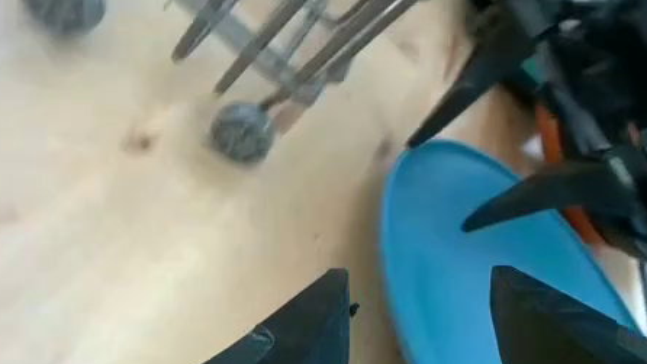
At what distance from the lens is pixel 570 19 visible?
0.219m

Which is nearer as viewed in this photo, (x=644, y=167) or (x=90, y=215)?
(x=90, y=215)

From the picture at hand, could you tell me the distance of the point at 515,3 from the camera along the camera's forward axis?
0.206m

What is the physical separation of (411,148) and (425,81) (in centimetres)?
12.4

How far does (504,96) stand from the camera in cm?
43.8

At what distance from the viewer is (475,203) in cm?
28.1

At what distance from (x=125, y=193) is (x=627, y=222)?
0.793ft

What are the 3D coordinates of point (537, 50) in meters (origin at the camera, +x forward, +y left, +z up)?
(0.225, -0.106, 0.065)

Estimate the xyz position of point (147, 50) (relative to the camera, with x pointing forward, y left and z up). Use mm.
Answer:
(203, 71, 53)

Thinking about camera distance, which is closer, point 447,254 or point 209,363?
point 209,363

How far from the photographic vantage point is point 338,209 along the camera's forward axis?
225 millimetres

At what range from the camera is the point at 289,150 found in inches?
8.83

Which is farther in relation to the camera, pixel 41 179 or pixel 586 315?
pixel 41 179

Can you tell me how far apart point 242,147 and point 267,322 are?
133mm

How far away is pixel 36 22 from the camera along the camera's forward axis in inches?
7.08

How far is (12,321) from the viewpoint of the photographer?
130 mm

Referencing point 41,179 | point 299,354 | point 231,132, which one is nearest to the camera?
point 299,354

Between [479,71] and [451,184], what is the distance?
77mm

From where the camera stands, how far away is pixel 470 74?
8.69 inches

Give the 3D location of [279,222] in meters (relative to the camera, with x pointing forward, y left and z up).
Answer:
(0.199, 0.018, -0.017)

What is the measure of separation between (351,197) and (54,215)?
12.7cm

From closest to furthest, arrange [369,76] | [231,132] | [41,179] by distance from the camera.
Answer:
[41,179] < [231,132] < [369,76]

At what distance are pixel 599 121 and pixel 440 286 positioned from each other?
4.45 inches
